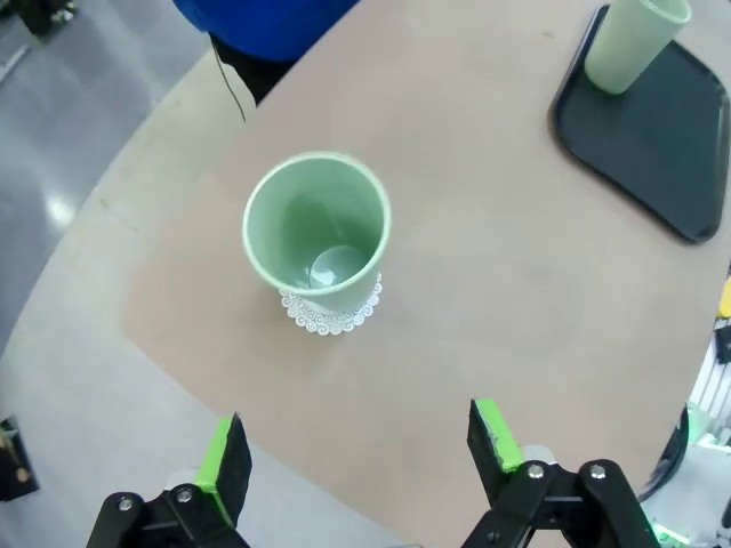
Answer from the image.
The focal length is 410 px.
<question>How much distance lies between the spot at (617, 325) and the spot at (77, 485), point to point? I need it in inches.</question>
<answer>~64.4 inches</answer>
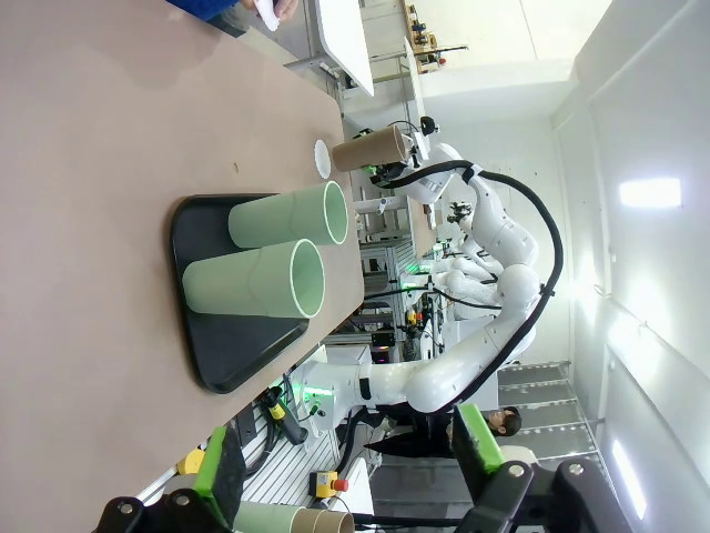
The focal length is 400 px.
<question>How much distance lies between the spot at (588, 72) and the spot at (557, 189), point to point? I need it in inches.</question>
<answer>~60.4 inches</answer>
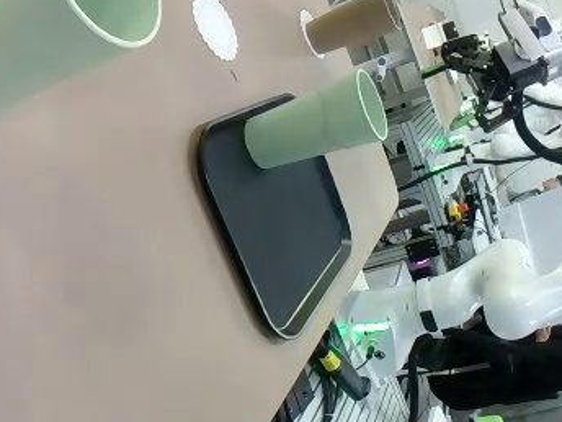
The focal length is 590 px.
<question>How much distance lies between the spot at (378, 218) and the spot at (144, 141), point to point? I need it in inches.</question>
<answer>~29.5 inches</answer>
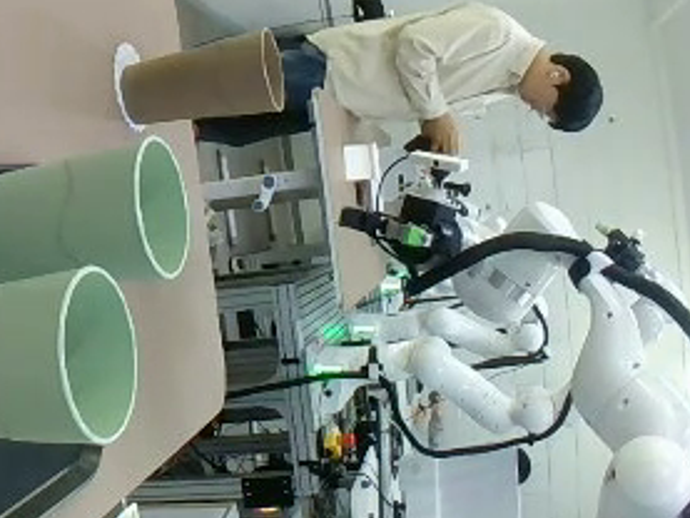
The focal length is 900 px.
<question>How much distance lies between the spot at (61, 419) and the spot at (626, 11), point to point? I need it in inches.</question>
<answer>~202.3 inches</answer>
